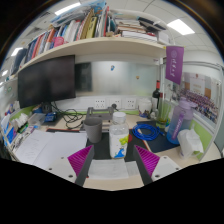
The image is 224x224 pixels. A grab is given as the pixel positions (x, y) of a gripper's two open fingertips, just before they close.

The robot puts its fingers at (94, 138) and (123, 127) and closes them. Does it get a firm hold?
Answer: No

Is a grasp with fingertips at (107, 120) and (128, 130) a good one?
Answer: Yes

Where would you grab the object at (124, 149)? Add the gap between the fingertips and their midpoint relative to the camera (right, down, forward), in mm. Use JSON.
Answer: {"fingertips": [[106, 128], [129, 119]], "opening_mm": 86, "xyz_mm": [18, 36, 255]}

